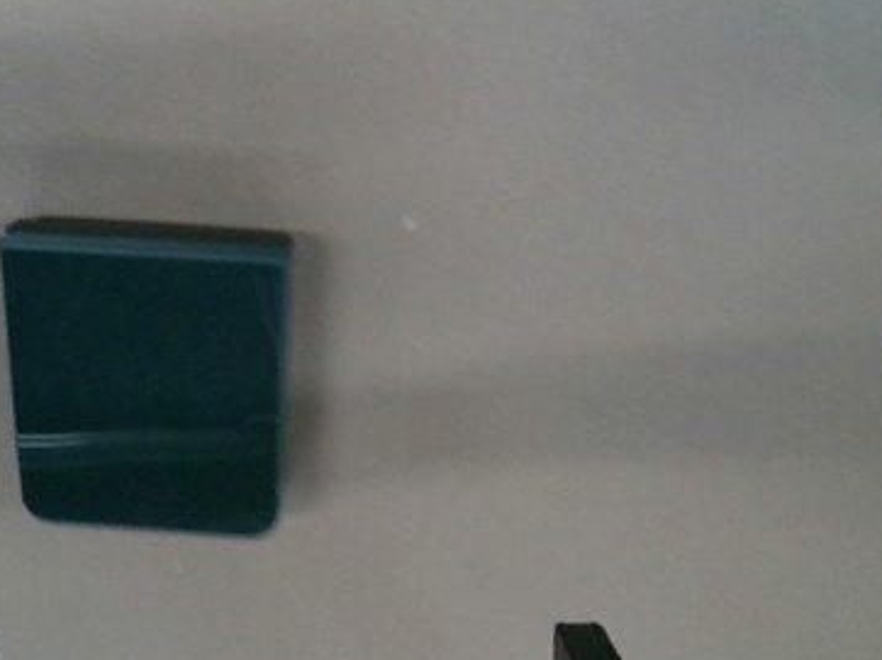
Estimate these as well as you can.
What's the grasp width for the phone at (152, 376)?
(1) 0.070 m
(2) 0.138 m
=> (1) 0.070 m
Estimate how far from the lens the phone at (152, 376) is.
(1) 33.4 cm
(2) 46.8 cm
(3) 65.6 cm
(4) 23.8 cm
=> (4) 23.8 cm
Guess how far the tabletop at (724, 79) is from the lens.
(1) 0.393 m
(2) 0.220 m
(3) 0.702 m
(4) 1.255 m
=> (2) 0.220 m
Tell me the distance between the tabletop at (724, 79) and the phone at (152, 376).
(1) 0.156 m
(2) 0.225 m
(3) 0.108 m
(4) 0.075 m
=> (1) 0.156 m
